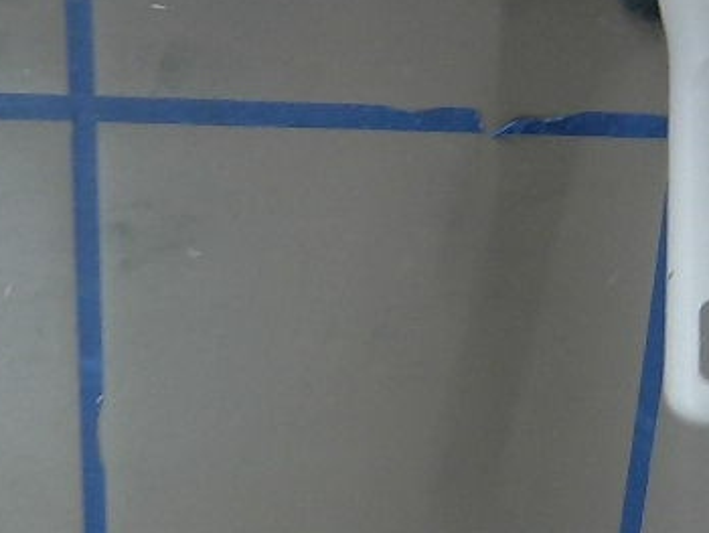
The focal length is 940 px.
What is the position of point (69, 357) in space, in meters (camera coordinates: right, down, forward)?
(-0.117, 0.038, 0.392)

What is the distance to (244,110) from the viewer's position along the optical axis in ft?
1.202

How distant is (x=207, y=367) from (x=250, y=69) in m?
0.124

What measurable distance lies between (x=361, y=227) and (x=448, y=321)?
5.5cm

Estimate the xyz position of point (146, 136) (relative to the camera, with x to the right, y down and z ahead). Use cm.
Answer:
(-8.0, -5.0, 36.8)

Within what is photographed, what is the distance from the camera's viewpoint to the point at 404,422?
16.00 inches

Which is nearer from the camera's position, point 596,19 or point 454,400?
point 596,19

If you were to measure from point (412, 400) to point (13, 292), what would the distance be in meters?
0.170

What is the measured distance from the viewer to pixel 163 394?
398 millimetres

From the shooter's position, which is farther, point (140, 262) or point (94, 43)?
point (140, 262)

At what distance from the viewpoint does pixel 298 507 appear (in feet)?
1.365

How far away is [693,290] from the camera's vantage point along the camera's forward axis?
0.315 m

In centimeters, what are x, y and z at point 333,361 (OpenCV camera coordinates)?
(-0.9, 4.0, 39.7)

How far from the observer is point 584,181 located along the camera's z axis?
38.0 cm

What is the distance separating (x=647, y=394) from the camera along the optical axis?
408 mm

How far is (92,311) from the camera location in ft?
1.269

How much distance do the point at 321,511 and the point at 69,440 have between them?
0.112 m

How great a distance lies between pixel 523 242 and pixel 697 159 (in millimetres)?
88

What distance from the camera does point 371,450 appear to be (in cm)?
41.0

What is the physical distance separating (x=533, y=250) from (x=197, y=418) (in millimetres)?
158
